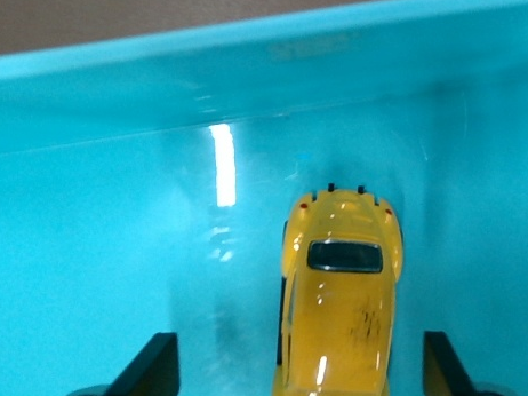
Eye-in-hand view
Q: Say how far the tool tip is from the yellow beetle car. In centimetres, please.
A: 3.9
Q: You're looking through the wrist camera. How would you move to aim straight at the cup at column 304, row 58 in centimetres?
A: Not in the image.
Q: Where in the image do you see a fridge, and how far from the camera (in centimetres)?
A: No fridge in view.
